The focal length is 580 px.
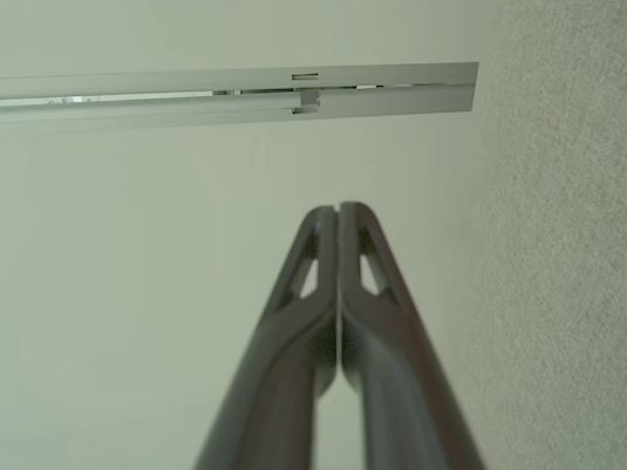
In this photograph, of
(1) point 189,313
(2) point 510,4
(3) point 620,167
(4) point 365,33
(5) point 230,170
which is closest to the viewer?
(3) point 620,167

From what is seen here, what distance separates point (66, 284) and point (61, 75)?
0.348 m

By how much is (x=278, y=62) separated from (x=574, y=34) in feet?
1.763

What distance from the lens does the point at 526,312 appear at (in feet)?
1.049

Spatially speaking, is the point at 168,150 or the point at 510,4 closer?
the point at 510,4

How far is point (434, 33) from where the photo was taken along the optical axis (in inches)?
28.39

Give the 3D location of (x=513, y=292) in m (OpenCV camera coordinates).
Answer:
(0.116, 0.033, 0.340)

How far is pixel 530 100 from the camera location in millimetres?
299

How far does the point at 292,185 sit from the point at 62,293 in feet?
1.354

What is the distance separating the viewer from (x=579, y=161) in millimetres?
251

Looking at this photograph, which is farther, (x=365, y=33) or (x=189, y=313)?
(x=189, y=313)

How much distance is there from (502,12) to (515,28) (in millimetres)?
29

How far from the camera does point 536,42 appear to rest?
0.951 feet

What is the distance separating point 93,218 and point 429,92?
519 mm

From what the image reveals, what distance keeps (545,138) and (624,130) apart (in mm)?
67

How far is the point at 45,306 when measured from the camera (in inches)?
37.42

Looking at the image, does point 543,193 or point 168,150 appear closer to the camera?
point 543,193

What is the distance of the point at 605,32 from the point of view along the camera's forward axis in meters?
0.222

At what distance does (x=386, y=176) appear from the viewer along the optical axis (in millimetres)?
848

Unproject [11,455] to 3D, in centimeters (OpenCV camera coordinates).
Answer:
(-59.1, 42.9, 117.3)

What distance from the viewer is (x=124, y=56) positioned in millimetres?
729

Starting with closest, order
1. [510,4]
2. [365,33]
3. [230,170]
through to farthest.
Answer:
[510,4] → [365,33] → [230,170]

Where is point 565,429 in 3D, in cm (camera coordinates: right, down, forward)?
(12.1, 9.3, 28.6)
